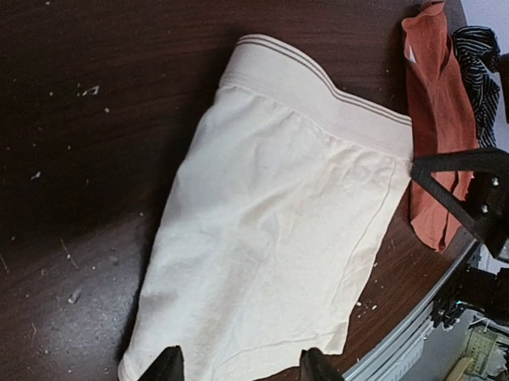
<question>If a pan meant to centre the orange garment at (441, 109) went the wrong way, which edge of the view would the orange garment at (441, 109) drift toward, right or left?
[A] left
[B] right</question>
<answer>[B]</answer>
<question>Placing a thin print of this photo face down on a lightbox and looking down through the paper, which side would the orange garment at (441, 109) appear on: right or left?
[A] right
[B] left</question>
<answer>[B]</answer>
